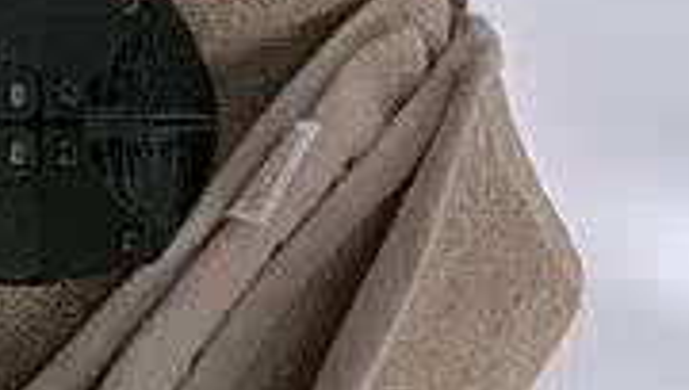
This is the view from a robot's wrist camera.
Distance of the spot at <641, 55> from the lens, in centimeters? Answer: ~41.1 centimeters.
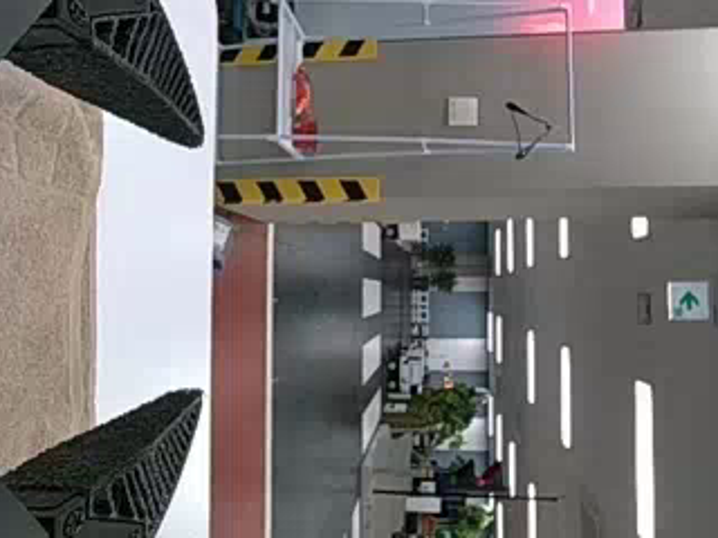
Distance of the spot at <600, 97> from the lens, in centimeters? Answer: ~195.3 centimeters.
